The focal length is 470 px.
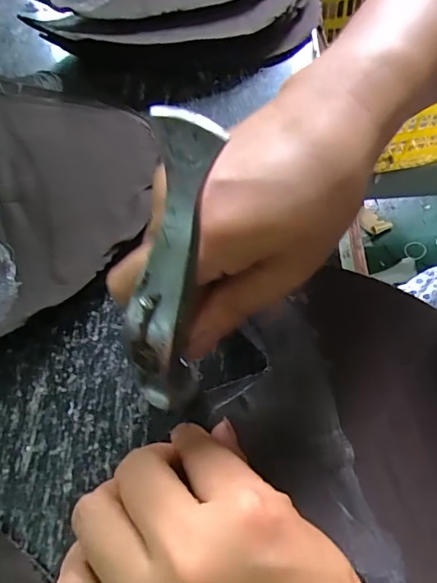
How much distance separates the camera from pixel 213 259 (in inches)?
6.55

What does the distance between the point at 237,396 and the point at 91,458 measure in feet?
0.250

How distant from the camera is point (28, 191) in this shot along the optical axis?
289 millimetres

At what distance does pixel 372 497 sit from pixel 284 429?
0.047 metres

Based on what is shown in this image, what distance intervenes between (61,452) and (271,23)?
324 mm

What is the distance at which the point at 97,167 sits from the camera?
299mm

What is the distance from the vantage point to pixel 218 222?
0.525ft

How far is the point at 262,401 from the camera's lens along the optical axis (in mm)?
226

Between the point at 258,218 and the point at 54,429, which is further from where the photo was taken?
the point at 54,429

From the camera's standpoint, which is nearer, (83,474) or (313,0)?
(83,474)

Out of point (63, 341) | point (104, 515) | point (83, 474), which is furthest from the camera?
point (63, 341)

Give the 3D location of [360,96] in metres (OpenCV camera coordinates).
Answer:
(0.056, -0.077, 0.184)

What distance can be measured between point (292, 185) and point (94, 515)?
0.434 ft

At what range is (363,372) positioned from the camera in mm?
236

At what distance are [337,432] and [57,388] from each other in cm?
14.2

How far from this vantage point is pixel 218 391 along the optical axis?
9.12 inches

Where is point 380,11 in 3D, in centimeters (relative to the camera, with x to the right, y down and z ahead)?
(7.9, -13.7, 22.7)

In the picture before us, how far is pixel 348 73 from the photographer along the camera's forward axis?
0.624 ft

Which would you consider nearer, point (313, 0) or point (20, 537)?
point (20, 537)

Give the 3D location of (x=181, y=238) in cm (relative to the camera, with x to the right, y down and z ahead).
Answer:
(-1.2, -1.7, 14.9)

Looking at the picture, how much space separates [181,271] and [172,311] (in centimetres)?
1.5

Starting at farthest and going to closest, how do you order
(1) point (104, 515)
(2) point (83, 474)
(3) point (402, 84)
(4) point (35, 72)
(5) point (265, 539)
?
(4) point (35, 72), (2) point (83, 474), (3) point (402, 84), (1) point (104, 515), (5) point (265, 539)

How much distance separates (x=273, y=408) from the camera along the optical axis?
8.83 inches
